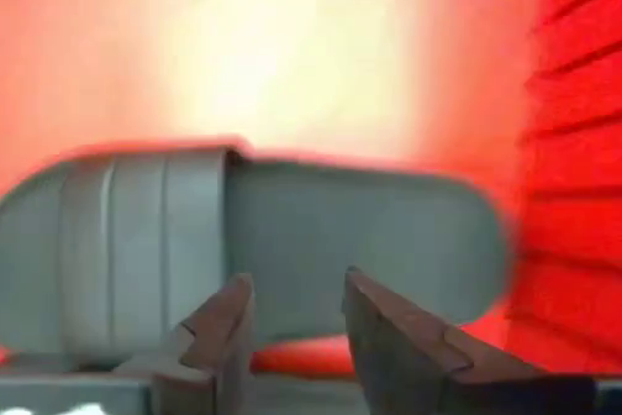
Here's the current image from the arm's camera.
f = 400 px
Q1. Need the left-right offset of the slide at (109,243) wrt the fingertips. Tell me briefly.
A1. About 70 millimetres to the left, I think.

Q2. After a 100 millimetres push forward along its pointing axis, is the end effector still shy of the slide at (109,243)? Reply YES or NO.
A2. NO

